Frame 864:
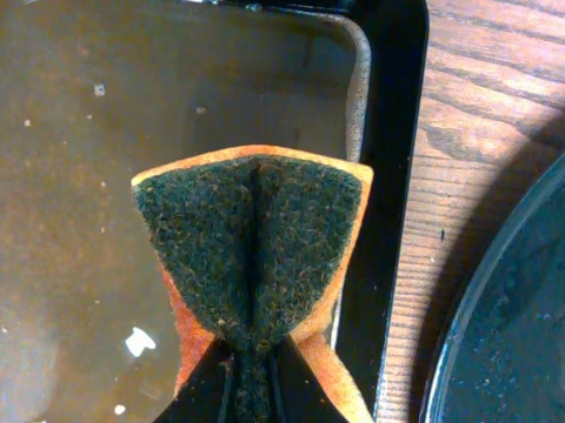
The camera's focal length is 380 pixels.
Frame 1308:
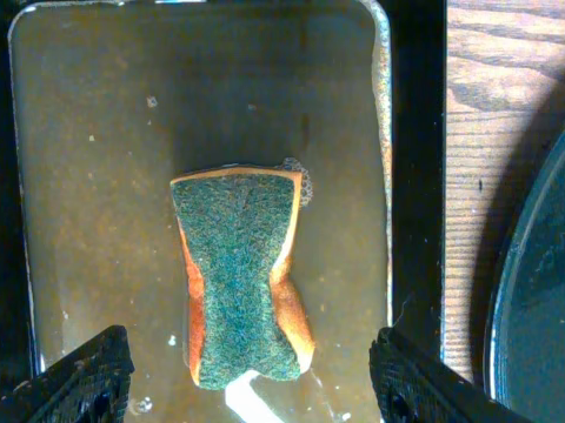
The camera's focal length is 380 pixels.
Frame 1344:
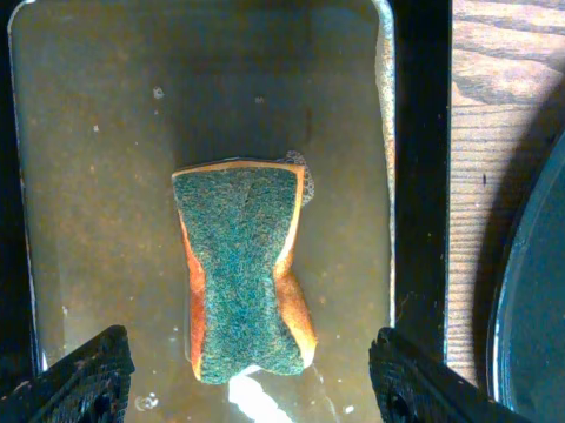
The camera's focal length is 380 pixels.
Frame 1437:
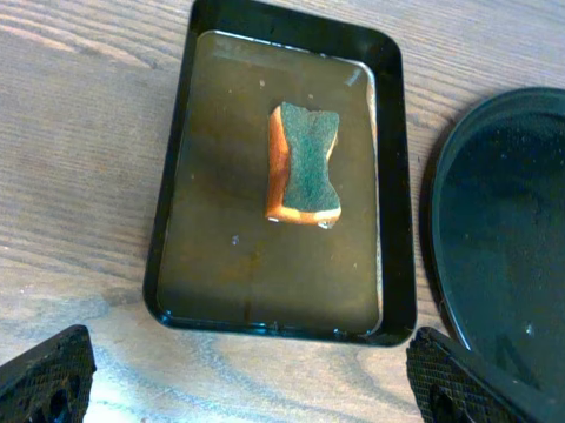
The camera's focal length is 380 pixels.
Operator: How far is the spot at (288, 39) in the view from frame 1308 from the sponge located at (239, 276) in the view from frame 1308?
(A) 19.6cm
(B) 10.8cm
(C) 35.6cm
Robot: (B)
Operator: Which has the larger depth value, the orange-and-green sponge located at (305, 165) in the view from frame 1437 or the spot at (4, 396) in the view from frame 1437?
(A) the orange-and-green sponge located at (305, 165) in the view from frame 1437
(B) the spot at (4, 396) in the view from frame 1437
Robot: (A)
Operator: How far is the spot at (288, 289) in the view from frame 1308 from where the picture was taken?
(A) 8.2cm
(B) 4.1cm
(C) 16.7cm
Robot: (C)
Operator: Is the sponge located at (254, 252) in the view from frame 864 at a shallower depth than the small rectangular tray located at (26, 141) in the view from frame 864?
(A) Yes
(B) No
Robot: (A)
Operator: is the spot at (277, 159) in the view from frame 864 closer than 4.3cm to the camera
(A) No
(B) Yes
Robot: (A)
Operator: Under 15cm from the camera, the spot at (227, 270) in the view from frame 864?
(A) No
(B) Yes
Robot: (B)
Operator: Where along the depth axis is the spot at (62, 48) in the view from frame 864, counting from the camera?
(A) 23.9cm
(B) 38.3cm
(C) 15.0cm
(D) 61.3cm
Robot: (C)
